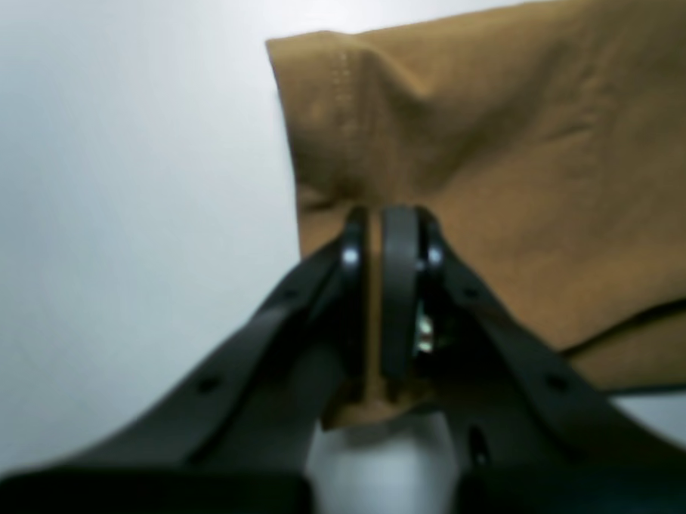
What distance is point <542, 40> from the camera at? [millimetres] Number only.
125
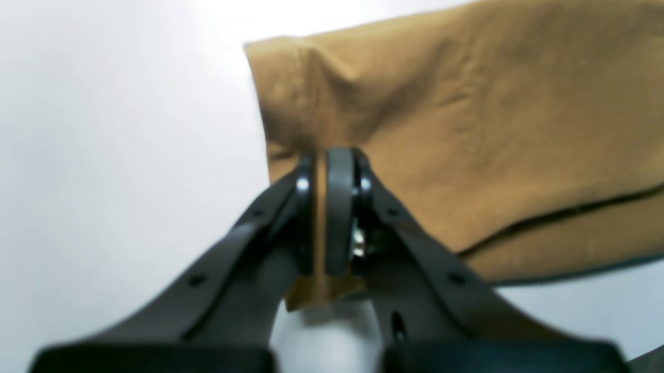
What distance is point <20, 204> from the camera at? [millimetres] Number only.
140
